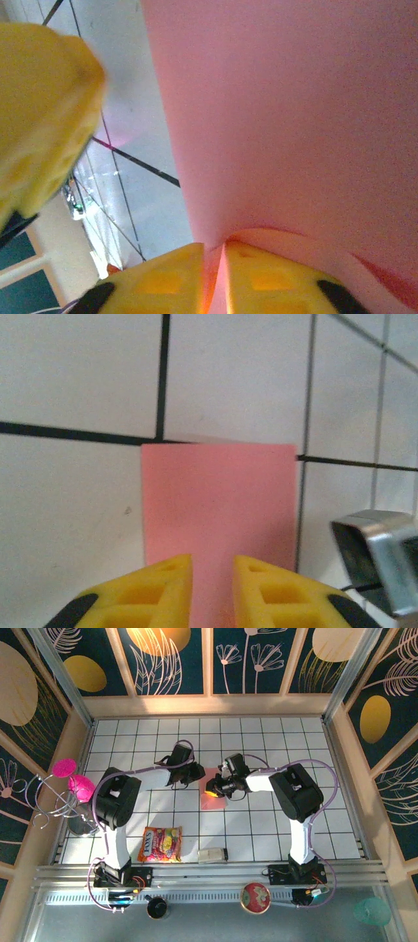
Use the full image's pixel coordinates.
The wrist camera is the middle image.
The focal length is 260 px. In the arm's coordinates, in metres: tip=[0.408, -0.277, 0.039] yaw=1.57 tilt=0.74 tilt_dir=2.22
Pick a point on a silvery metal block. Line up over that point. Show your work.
Silvery metal block: at (378, 557)
Spot straight below the gripper: (175, 547)
Error right in the image ≈ 0.073 m
Error up in the image ≈ -0.004 m
Image right, in the arm's axes = (cos(yaw), sin(yaw)) = (cos(1.57), sin(1.57)) = (0.001, 1.000)
Image up, in the arm's axes = (-sin(yaw), cos(yaw)) = (-1.000, 0.001)
Move = error right × image right + error up × image up = 0.073 × (0.001, 1.000) + (-0.004) × (-1.000, 0.001) = (0.004, 0.073) m
Target = tip + move = (0.408, -0.277) + (0.004, 0.073) = (0.412, -0.204) m
Length of the move = √(0.004² + 0.073²) = 0.073 m
Lined up before the move (within 0.02 m)? 0.073 ≥ 0.02, so no
